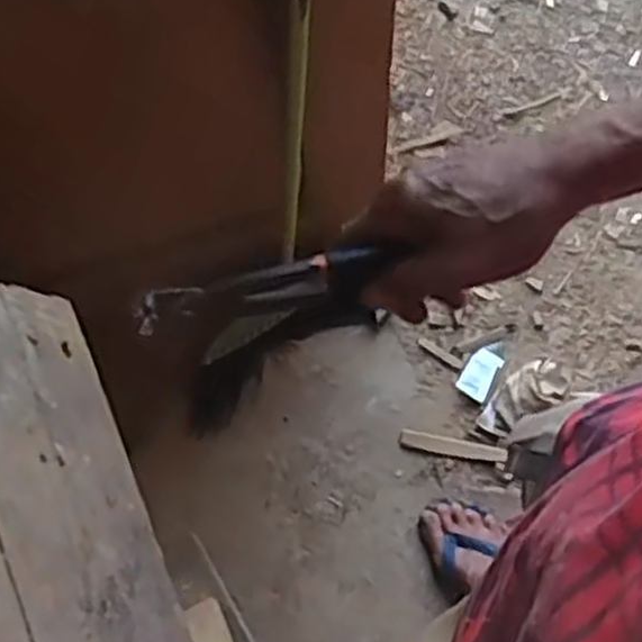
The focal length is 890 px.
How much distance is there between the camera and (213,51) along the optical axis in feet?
3.072

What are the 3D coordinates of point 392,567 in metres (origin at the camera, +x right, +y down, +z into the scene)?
(0.105, 0.356, 1.298)

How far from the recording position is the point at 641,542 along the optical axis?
374mm

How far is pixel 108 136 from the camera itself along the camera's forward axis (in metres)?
0.995

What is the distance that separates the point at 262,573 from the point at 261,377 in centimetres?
28.6

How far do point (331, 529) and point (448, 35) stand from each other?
32.86 inches

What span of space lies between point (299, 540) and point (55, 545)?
93.2 cm

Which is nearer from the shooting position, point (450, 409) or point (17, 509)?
point (17, 509)

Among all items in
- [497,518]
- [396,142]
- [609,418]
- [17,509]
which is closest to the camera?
[17,509]

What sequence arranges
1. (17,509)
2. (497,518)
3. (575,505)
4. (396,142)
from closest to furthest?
(17,509)
(575,505)
(497,518)
(396,142)

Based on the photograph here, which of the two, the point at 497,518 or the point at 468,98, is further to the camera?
the point at 468,98

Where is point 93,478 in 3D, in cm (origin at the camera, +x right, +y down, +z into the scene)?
(-11.5, 7.9, 45.7)

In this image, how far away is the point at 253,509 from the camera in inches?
52.12

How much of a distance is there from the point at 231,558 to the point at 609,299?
68.6 cm

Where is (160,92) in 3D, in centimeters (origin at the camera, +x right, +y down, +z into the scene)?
(-17.5, -24.9, 96.6)

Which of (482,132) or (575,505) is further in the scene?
(482,132)

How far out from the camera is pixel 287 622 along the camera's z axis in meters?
1.274

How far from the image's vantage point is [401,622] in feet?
4.196

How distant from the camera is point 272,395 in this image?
1.365 meters

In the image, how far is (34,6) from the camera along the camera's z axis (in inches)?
29.23

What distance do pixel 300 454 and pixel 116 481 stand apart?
2.912 feet

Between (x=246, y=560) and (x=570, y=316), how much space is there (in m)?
0.604

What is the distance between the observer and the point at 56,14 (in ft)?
2.510
